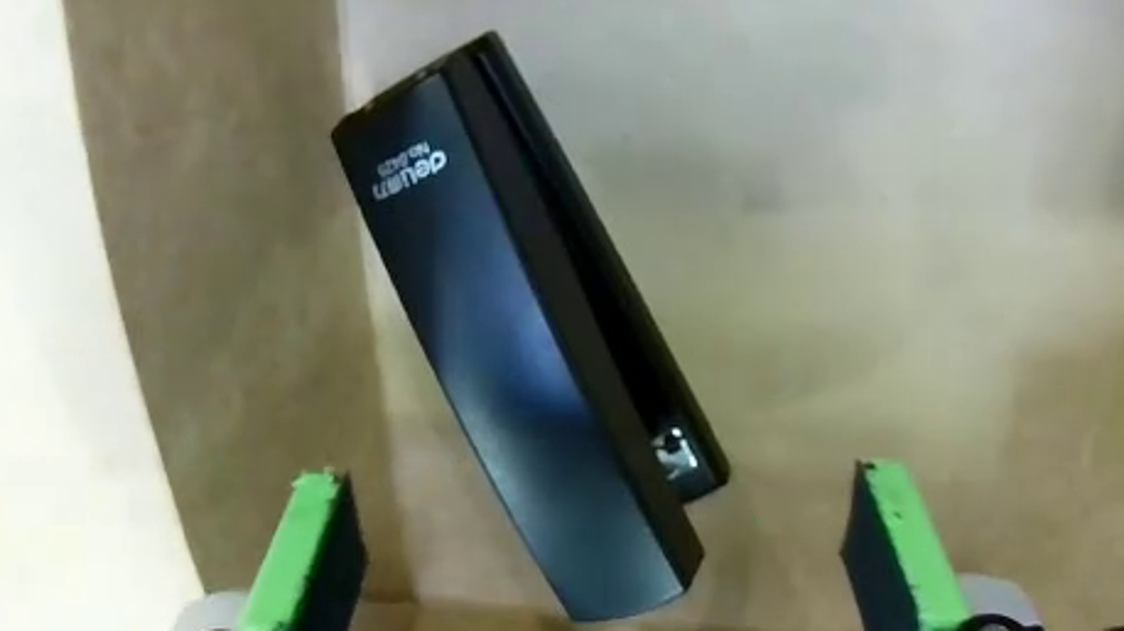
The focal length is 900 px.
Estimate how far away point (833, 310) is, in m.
0.19
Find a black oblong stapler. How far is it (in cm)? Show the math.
Location: (536, 337)
Edge pixels: (403, 82), (676, 599)
Size in pixels = √((676 - 403)² + (599 - 82)²) = 585 px
Physical size ≈ 11.5 cm
Depth = focal length × physical size / size in pixels = 900 × 11.5 / 585 = 17.7 cm
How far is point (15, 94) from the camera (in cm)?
11.4
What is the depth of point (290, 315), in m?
0.18
